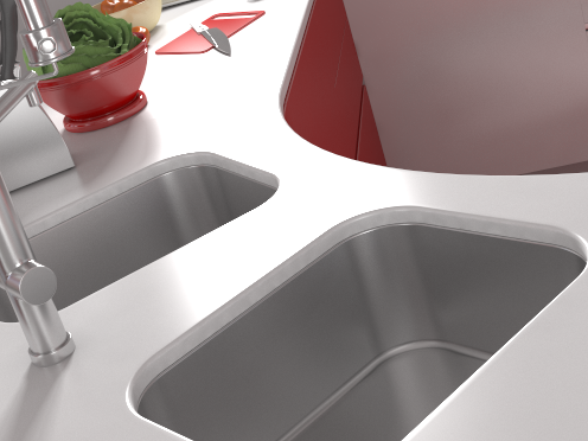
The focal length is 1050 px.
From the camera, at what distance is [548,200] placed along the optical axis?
1127mm

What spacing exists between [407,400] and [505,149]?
6.37 feet

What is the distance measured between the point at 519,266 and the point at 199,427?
0.37 meters

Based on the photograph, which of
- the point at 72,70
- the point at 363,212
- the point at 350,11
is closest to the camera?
the point at 363,212

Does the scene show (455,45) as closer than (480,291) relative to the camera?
No

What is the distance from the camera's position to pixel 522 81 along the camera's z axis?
9.65ft

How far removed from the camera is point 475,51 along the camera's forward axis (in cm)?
292

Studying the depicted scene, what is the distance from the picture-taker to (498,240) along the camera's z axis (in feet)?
3.71

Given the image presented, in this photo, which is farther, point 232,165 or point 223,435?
point 232,165

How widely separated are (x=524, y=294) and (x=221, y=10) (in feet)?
4.78

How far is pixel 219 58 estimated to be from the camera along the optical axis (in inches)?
79.8

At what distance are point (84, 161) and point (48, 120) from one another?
97 millimetres

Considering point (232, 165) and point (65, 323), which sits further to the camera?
point (232, 165)

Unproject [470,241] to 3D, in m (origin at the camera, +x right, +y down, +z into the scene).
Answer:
(0.19, 0.02, 1.16)

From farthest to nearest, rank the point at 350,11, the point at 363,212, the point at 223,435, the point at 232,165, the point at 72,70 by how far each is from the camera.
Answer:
the point at 350,11 → the point at 72,70 → the point at 232,165 → the point at 363,212 → the point at 223,435

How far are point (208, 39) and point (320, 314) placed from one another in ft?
3.55

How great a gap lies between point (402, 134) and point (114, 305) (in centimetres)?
196

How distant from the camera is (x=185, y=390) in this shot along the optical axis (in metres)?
1.08

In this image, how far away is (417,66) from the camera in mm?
2950

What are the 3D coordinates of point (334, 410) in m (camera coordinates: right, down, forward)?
(0.05, 0.22, 1.21)

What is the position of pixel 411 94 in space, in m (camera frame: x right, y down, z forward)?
(0.33, -0.36, 2.99)

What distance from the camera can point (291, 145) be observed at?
1.49 meters

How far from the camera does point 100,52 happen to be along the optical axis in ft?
5.88
